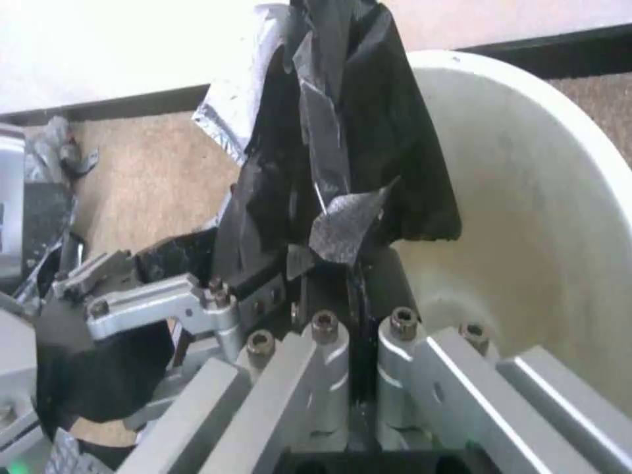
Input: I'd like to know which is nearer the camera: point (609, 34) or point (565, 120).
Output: point (565, 120)
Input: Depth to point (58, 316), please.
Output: 16.2 centimeters
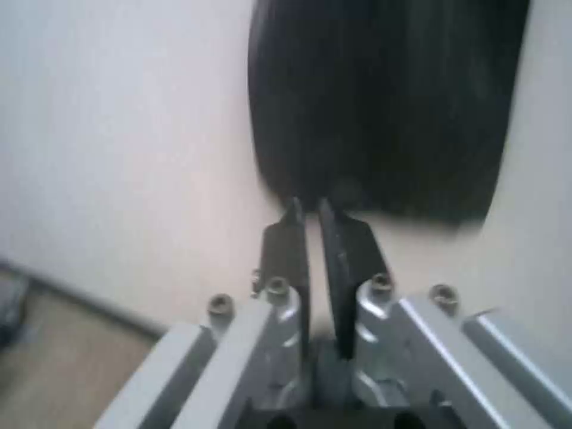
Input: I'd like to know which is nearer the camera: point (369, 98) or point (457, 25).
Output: point (457, 25)
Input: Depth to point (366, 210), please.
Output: 41.0 centimeters
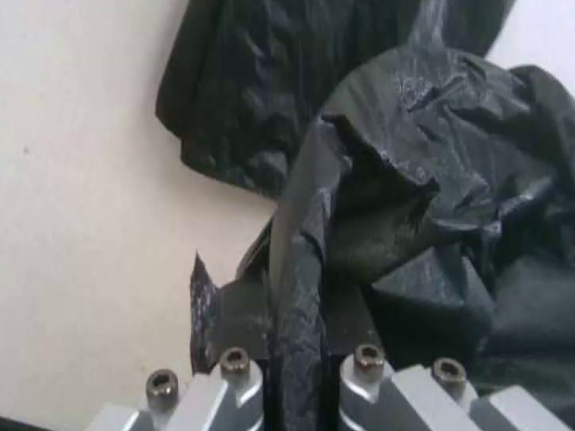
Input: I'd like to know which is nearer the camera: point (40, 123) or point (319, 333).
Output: point (319, 333)
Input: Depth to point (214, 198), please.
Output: 44.4 centimeters
